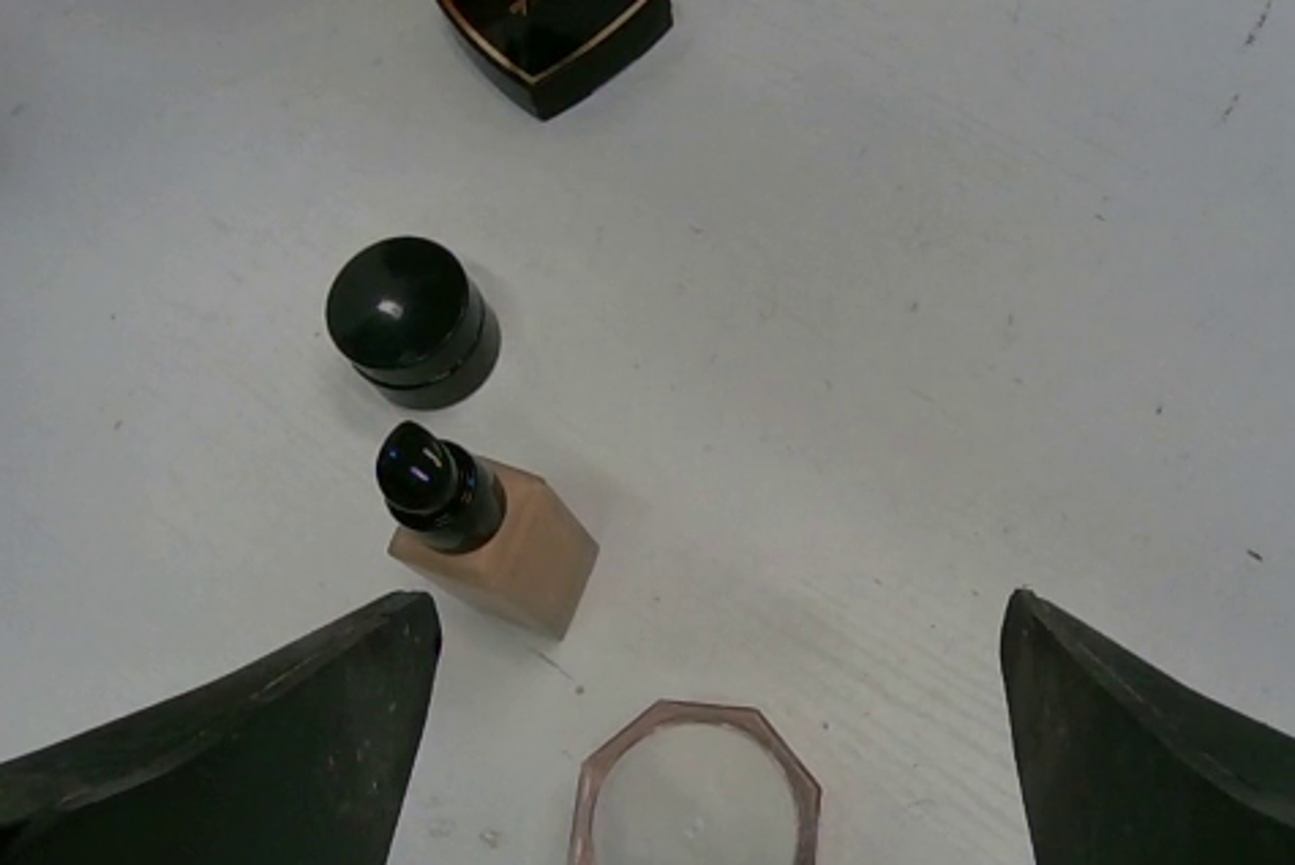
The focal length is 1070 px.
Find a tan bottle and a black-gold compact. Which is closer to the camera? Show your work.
Tan bottle: pixel (483, 528), depth ≈ 25.3 cm
Black-gold compact: pixel (557, 4), depth ≈ 36.8 cm
Depths: 25.3 < 36.8
Closer to the camera: tan bottle
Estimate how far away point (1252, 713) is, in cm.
29.8
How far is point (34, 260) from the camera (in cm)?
37.8
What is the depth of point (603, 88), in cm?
38.0
